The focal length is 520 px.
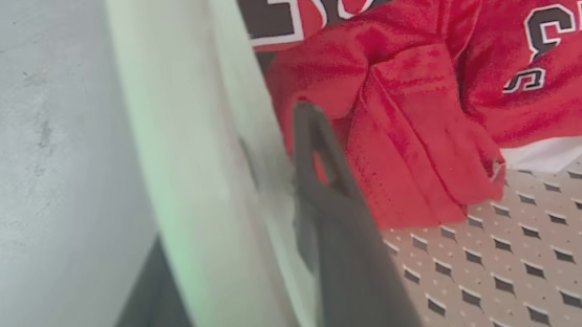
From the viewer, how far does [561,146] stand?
0.917 feet

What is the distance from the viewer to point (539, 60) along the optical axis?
24.3cm

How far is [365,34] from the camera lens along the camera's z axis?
0.753 ft

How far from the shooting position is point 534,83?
24.7 cm

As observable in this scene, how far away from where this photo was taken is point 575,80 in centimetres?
24.7

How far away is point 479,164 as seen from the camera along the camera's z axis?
9.64 inches

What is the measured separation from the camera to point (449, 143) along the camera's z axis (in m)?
0.241
